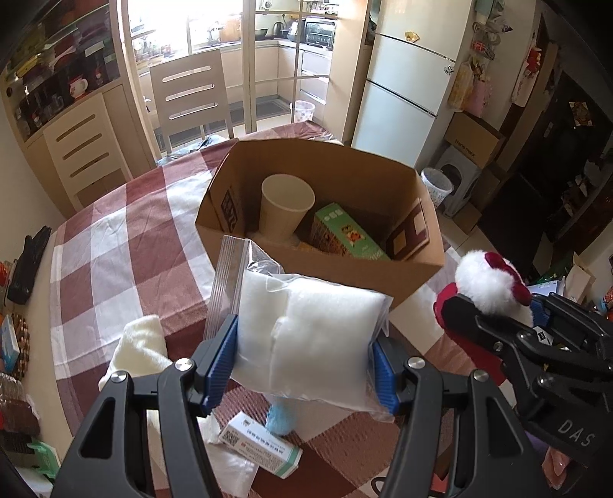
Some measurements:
**Would you say the surface at column 145, row 275 sits under 740 millimetres away from the camera? Yes or no?**
yes

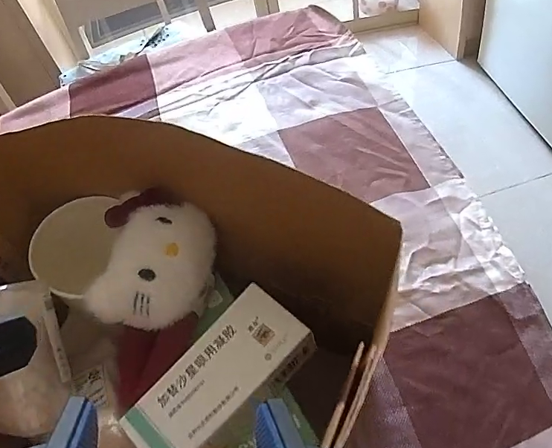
**Would you say the surface at column 376, row 167 sits under 210 millimetres away from the camera? Yes or no?**
no

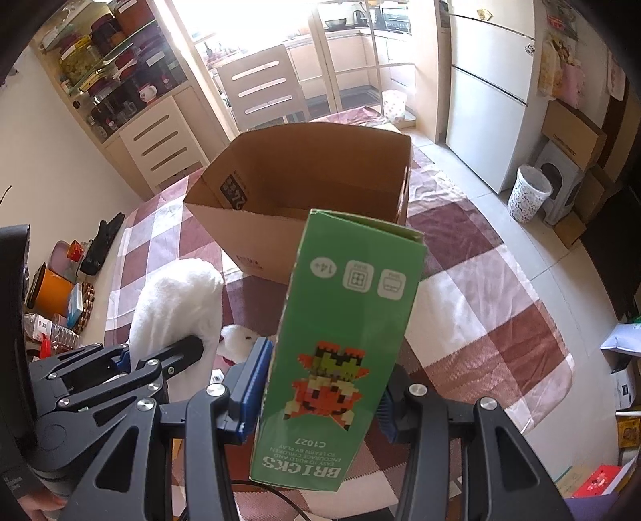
**Would you say the surface at column 271, row 270 sits under 200 millimetres away from the camera? Yes or no?**
no

